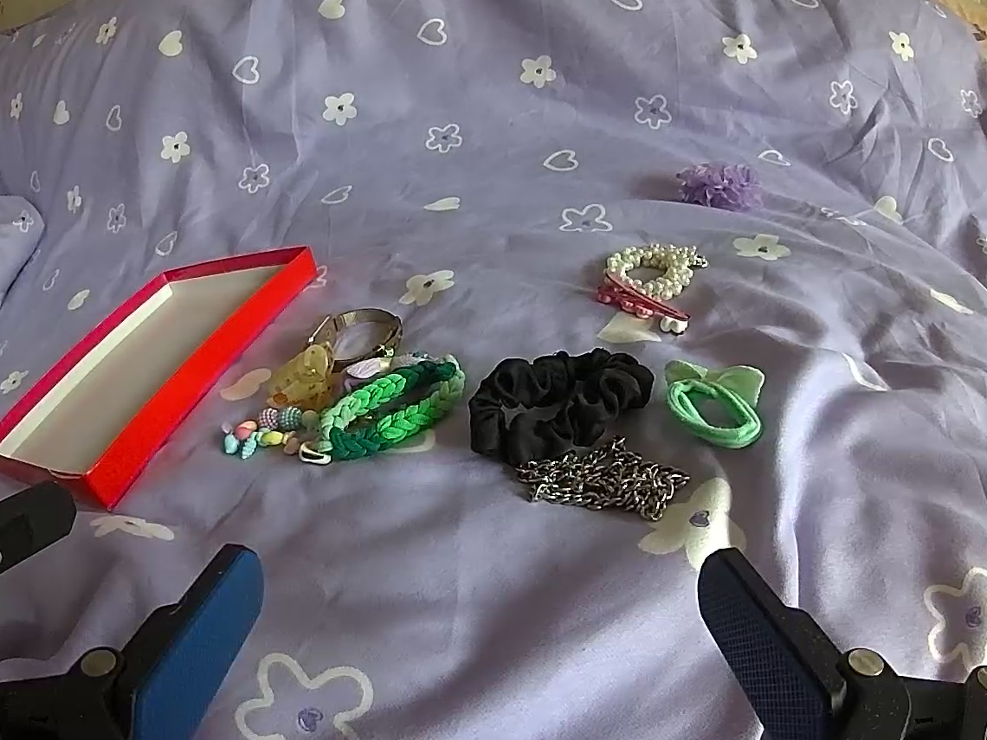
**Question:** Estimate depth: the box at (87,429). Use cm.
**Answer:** Its depth is about 33.2 cm.

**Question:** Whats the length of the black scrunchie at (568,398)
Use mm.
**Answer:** I'd guess 81 mm.

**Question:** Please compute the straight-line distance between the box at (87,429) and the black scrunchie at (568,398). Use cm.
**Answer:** Roughly 35.6 cm in a straight line.

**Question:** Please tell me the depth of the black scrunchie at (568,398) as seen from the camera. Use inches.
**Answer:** Roughly 9.3 in.

